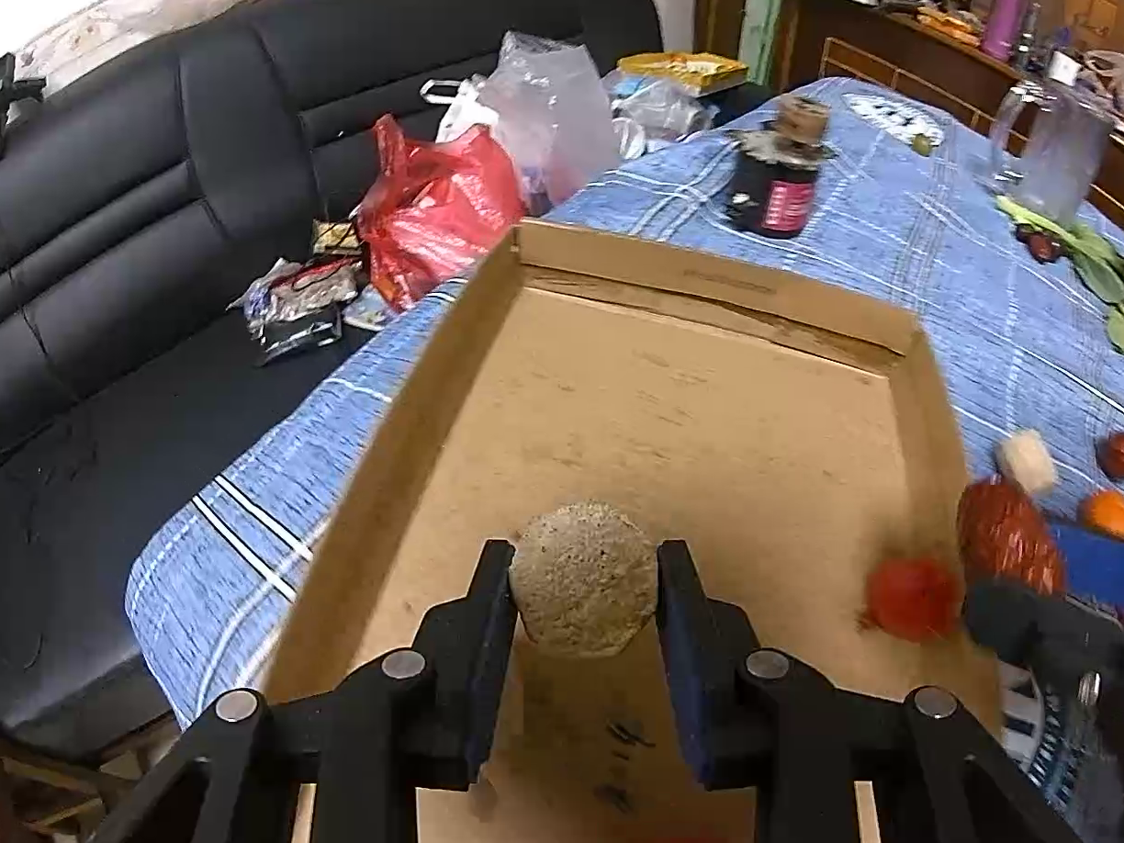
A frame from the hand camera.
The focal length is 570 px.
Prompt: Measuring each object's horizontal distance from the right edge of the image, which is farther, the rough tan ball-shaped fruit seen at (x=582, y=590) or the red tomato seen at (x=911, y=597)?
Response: the rough tan ball-shaped fruit

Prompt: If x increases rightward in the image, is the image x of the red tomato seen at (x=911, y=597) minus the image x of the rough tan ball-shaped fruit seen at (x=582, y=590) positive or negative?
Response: positive

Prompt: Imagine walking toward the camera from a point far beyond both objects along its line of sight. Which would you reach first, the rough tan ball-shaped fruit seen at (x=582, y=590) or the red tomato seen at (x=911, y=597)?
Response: the red tomato

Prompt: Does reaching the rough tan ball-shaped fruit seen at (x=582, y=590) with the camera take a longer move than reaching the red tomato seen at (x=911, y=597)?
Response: no

